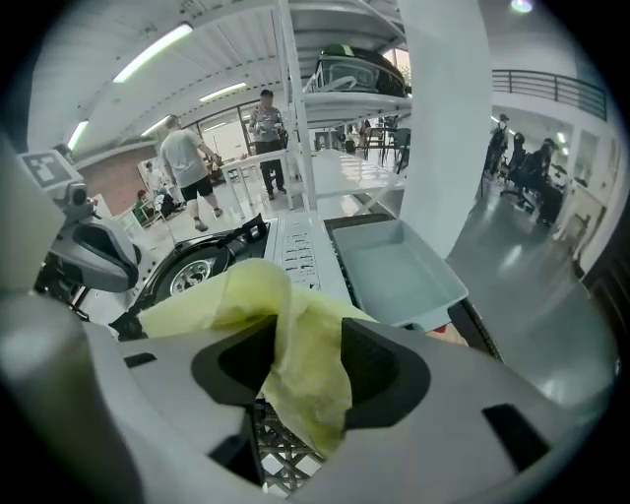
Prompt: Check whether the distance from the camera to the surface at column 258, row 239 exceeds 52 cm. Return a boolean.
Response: False

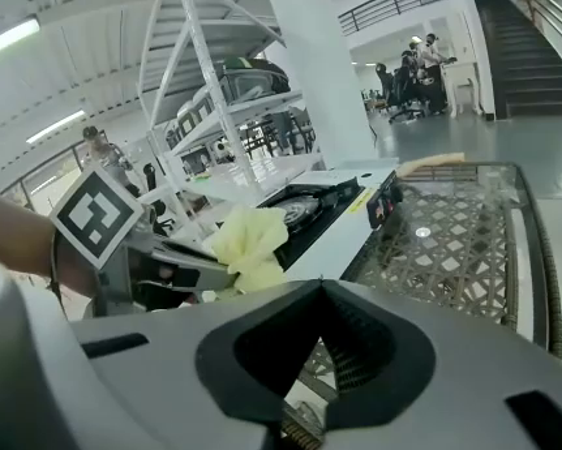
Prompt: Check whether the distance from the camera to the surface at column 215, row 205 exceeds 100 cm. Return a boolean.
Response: True

